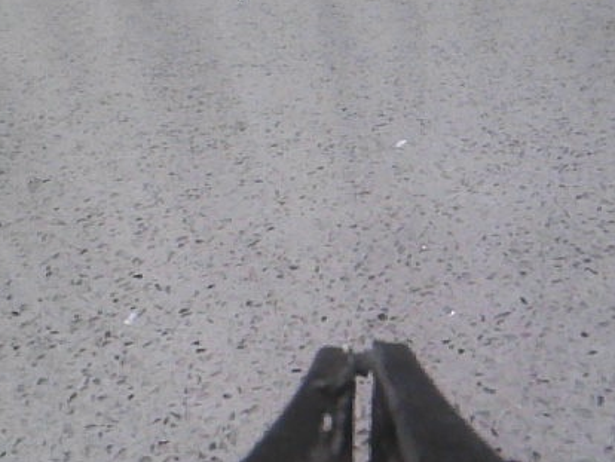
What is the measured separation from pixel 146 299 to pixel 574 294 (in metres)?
0.119

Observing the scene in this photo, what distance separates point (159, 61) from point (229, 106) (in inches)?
2.71

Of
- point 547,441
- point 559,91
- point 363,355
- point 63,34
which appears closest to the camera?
point 363,355

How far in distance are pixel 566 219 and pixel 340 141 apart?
0.093 meters

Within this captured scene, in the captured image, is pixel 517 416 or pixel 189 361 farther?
pixel 189 361

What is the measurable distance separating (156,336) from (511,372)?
93mm

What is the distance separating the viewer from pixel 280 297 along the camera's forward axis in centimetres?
20.7

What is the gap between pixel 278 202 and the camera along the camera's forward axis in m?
0.247

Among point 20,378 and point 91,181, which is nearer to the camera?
point 20,378

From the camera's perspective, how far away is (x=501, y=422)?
163 millimetres

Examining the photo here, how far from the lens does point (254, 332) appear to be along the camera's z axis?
0.644ft

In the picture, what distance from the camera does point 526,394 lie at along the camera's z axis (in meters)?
0.169

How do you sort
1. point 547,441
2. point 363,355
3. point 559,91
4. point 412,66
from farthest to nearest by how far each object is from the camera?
point 412,66
point 559,91
point 547,441
point 363,355

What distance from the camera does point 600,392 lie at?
0.167 meters

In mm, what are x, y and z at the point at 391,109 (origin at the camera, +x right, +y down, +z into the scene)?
(34, -50, 297)

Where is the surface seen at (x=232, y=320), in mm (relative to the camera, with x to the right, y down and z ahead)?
(-20, 24, 202)

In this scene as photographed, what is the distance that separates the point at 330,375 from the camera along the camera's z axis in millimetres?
100

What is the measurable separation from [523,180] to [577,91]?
0.074m

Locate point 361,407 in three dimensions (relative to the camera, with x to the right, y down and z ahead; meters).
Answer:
(0.009, 0.028, 0.115)

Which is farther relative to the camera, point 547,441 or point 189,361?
point 189,361

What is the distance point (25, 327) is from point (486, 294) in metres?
0.127

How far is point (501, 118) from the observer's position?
28.1cm

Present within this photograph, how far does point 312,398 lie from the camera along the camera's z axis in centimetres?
9.4
